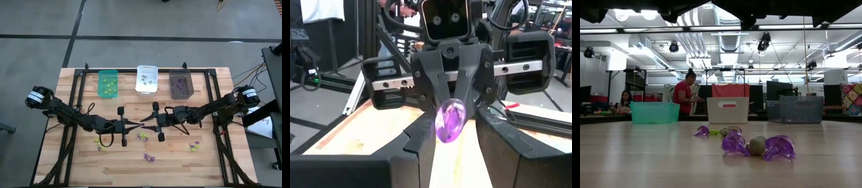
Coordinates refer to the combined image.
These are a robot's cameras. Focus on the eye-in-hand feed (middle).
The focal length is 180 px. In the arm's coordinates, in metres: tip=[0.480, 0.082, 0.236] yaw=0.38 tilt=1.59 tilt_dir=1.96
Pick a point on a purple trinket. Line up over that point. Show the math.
Purple trinket: at (450, 120)
Going straight down, the gripper lands at: (460, 118)
Offset right in the image ~ -0.007 m
Offset up in the image ~ -0.010 m
Image right, in the arm's axes = (cos(yaw), sin(yaw)) = (cos(0.38), sin(0.38)) = (0.929, 0.371)
Image up, in the arm's axes = (-sin(yaw), cos(yaw)) = (-0.371, 0.929)
Move = offset right * image right + offset up * image up = -0.007 * (0.929, 0.371) + (-0.010) * (-0.371, 0.929) = (-0.003, -0.012) m
Target = tip + move = (0.480, 0.082) + (-0.003, -0.012) = (0.477, 0.070) m
Distance to move = sqrt((-0.003)**2 + (-0.012)**2) = 0.012 m
Lined up before moving (within 0.02 m)? 0.012 < 0.02, so yes
